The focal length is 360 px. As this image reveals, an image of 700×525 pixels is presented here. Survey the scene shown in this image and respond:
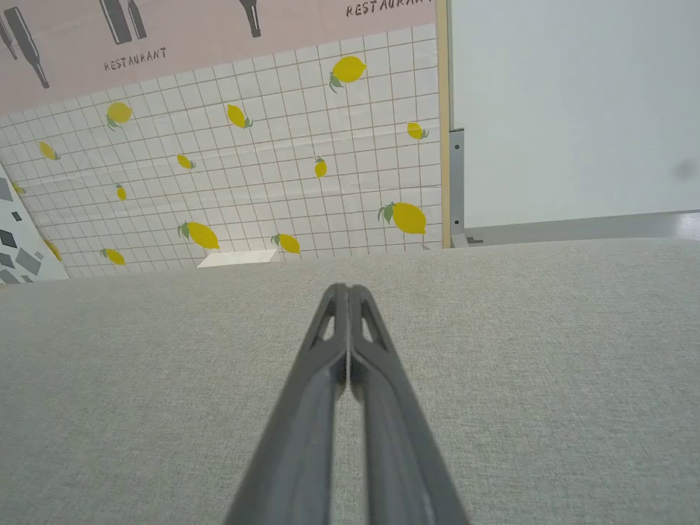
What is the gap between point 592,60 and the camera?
0.845m

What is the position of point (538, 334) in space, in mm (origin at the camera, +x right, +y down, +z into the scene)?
(141, 54, 274)

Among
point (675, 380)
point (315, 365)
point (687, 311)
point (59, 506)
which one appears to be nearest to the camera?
point (315, 365)

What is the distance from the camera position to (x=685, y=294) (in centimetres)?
29.9

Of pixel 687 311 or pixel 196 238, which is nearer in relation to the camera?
pixel 687 311

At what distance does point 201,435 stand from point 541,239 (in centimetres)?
108.1

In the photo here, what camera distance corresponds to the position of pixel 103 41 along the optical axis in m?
0.781

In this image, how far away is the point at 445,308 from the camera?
31.7 centimetres

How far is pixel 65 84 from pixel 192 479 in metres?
1.049

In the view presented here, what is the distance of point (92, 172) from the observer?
0.955 m

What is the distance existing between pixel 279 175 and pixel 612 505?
0.852m

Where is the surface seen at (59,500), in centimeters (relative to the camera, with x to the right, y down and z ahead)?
(-17.7, 14.6, 20.5)

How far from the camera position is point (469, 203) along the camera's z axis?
3.449 feet

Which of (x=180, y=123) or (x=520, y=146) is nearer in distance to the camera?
(x=180, y=123)

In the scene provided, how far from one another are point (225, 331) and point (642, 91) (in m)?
1.082

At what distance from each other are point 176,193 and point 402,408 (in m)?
1.030

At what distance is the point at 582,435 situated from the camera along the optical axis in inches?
7.92

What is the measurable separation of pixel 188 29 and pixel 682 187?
1.280 meters

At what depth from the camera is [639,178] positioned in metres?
0.957

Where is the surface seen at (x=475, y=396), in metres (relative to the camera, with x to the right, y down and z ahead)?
(0.080, 0.085, 0.232)

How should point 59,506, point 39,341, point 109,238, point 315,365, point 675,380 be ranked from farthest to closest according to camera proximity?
point 109,238, point 39,341, point 675,380, point 59,506, point 315,365

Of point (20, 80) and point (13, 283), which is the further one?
point (13, 283)

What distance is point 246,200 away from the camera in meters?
0.941
